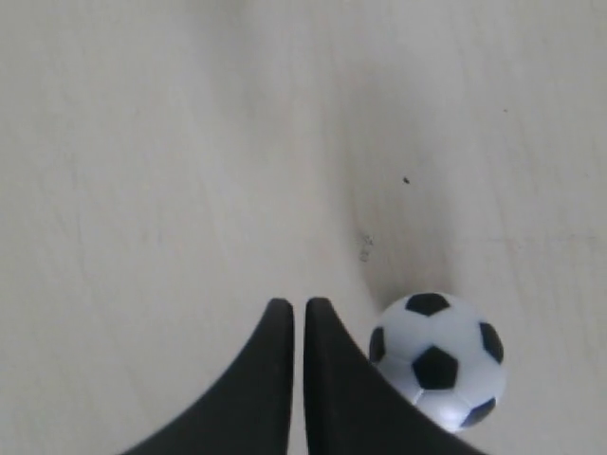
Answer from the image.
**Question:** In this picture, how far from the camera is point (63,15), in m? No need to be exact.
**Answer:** around 0.14 m

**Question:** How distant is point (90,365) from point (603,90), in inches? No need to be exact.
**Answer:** around 7 in

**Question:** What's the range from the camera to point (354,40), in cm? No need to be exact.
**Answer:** around 14 cm

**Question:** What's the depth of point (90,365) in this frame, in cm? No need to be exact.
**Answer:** around 15 cm

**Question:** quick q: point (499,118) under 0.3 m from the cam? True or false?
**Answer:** true

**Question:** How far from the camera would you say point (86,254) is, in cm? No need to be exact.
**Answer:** around 15 cm

